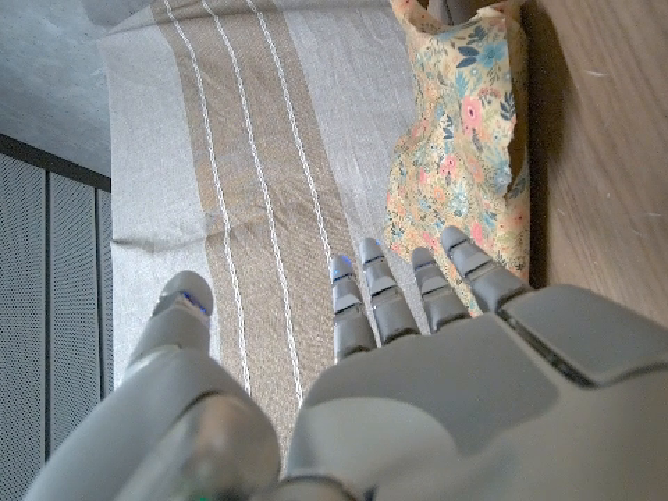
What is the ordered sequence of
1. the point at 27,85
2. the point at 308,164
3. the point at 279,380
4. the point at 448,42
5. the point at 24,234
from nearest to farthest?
the point at 448,42 → the point at 279,380 → the point at 308,164 → the point at 27,85 → the point at 24,234

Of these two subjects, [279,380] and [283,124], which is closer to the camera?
[279,380]

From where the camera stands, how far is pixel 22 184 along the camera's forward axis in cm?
136.7

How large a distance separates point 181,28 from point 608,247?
1070 mm

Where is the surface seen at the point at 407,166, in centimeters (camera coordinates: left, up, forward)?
(-11.3, 11.8, 46.7)

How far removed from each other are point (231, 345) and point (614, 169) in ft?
2.204

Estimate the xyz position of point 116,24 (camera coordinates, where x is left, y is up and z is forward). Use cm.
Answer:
(65.4, 63.0, 101.9)

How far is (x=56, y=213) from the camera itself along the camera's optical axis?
57.02 inches

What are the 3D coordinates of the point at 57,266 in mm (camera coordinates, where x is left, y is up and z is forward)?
(1137, -63, 1394)

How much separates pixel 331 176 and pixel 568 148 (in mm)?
537

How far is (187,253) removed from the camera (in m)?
0.738

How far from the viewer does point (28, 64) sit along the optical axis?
3.591 ft

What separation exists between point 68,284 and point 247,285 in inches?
46.50

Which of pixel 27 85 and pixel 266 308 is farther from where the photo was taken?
pixel 27 85

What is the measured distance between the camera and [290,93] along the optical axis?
0.749 meters

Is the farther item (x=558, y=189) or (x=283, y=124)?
(x=283, y=124)

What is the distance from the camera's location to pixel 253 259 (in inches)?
27.35

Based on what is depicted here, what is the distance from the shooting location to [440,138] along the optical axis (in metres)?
0.342

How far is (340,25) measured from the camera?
2.397ft

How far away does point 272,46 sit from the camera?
781mm

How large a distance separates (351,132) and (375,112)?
65mm

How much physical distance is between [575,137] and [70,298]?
5.797ft

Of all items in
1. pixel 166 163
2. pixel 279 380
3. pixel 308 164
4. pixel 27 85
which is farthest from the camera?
pixel 27 85
